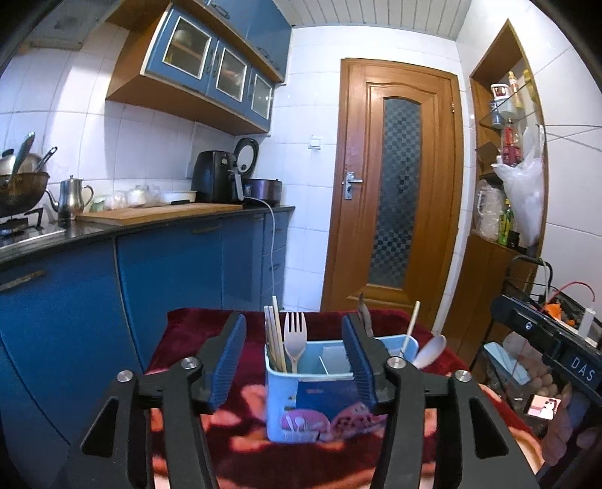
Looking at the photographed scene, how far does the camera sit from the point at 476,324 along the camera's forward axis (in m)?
0.868

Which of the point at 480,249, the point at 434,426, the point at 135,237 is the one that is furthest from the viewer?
the point at 480,249

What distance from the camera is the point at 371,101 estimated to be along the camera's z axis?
4.001 ft

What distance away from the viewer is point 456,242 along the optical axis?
49.83 inches

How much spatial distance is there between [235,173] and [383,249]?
1.016m

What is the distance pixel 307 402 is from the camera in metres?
0.196

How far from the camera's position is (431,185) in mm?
1249

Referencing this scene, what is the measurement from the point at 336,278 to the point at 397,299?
0.452m

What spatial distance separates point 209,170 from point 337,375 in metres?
1.131

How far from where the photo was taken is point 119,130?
708 mm

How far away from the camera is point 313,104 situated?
135.8 cm

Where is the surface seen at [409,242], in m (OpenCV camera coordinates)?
(0.736, -0.098, 1.382)

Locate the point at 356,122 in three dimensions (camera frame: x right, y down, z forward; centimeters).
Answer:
(39.3, -87.9, 128.8)

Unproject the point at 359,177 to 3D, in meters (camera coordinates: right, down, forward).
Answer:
(0.401, -0.508, 1.375)

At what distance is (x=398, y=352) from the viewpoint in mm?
274

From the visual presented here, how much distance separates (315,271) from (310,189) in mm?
572

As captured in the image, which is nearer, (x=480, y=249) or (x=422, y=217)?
(x=480, y=249)

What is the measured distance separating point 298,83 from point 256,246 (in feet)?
4.040

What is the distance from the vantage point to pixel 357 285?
1.538 meters

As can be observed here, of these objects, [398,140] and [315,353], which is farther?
[398,140]

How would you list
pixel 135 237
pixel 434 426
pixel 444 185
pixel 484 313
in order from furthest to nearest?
pixel 444 185
pixel 484 313
pixel 135 237
pixel 434 426

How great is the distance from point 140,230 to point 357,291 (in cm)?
136.3

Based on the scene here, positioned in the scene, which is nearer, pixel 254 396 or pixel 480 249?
pixel 254 396
